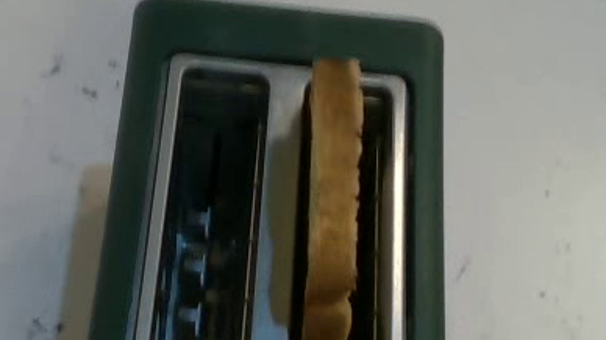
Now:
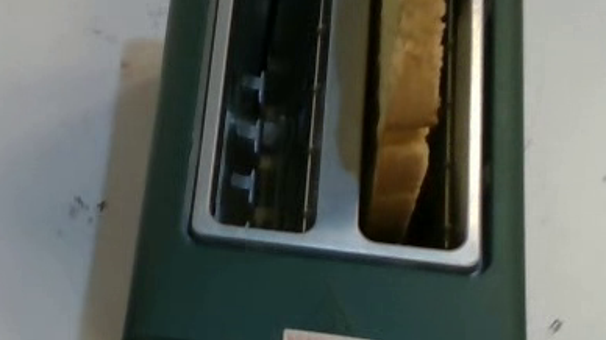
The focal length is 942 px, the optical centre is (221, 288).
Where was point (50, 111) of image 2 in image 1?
[11, 236]
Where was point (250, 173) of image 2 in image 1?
[197, 306]
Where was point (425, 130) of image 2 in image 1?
[347, 292]
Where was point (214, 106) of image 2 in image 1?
[152, 263]
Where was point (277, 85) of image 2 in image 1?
[221, 221]
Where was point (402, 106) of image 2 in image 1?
[322, 275]
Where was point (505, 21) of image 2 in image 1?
[424, 178]
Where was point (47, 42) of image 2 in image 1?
[9, 169]
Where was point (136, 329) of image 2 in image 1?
out of view
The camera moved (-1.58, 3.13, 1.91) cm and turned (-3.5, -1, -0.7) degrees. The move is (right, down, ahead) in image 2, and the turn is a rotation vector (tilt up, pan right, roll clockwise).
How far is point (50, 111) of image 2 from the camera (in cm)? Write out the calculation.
Match in image 1: (11, 236)
Lens distortion: small
Corrected for the turn = (11, 236) rotated by (3.5, 1, 0.7) degrees = (28, 176)
Shift in y = 176 - 111 = 65 px
Pixels from centre = 176 - 288 = -112 px
Depth = (focal length · move down - pixels from centre · move ahead) / shift = (942 · 3.13 - (-112) · 1.91) / 65 = (2948.46 - (-213.92)) / 65 = 3162.38 / 65 = 48.7 cm
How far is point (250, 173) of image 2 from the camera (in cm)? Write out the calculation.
Match in image 1: (197, 306)
Lens distortion: small
Corrected for the turn = (197, 306) rotated by (3.5, 1, 0.7) degrees = (214, 248)
Shift in y = 248 - 173 = 75 px
Pixels from centre = 248 - 288 = -40 px
Depth = (focal length · move down - pixels from centre · move ahead) / shift = (942 · 3.13 - (-40) · 1.91) / 75 = (2948.46 - (-76.4)) / 75 = 3024.86 / 75 = 40.3 cm
